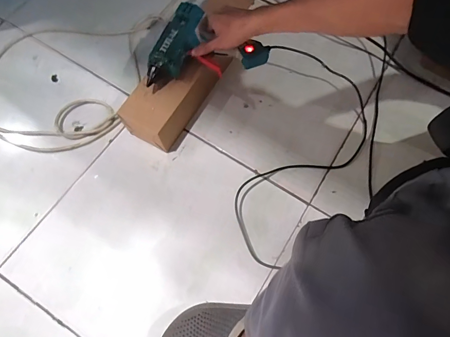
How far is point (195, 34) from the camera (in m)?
0.578
